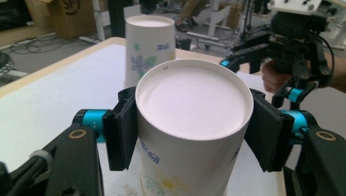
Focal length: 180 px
> what depth is point column 28, row 17 at
Answer in metres. No need to be exact.
2.14 metres
> What's the straight distance from point column 28, row 17 over to the cup seen at column 192, row 123 in metres? No need to be exact.
2.86 metres
> Taking depth into account, what's the distance between point column 247, row 13 and point column 258, row 169 in metres? No need to be exact.
1.77 metres
> Where along the depth axis is point column 215, row 123, counting from the camera in metres? No need to be exact.
0.08 metres
> Note to self: check how much farther point column 247, row 13 is from the camera than point column 112, row 89. Answer in metres. No need to be exact.
1.28 metres
